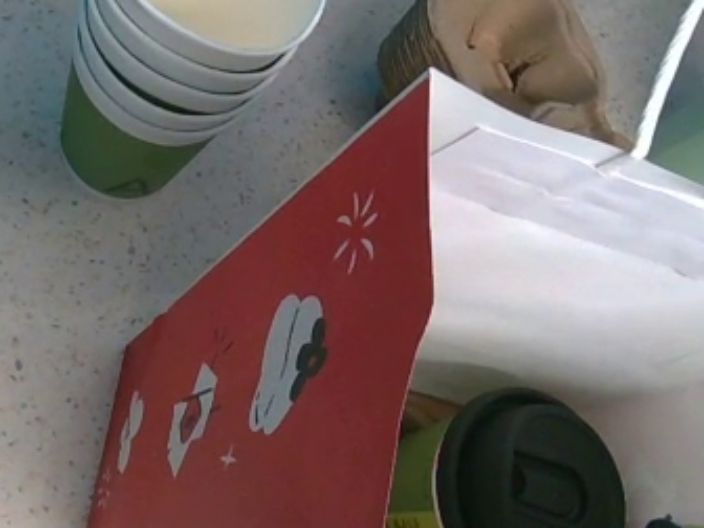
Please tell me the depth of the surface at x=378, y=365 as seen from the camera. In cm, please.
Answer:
Depth: 17.3 cm.
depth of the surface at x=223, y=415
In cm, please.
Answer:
It's 24.4 cm away.
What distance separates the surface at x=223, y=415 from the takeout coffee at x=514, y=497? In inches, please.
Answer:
My estimate is 5.5 in.
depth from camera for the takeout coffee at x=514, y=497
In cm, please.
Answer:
33.0 cm.
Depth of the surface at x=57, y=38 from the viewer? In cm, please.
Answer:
Roughly 44.2 cm.
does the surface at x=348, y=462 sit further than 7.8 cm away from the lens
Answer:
yes
